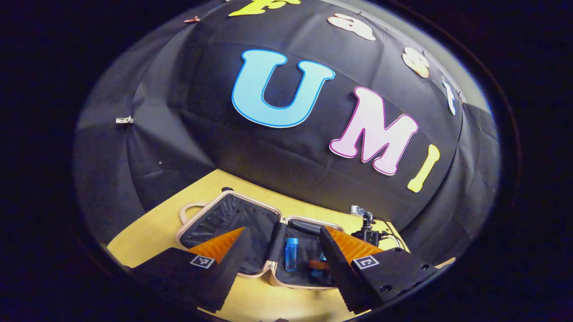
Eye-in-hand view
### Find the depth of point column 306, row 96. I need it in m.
About 0.426 m.

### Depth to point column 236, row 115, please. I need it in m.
Point column 236, row 115 sits about 0.477 m away.

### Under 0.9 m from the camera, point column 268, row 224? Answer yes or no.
Yes

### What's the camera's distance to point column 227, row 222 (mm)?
Point column 227, row 222 sits about 377 mm away.

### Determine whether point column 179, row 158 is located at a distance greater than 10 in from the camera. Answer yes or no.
Yes

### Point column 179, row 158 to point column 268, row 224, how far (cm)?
I get 55.0 cm.

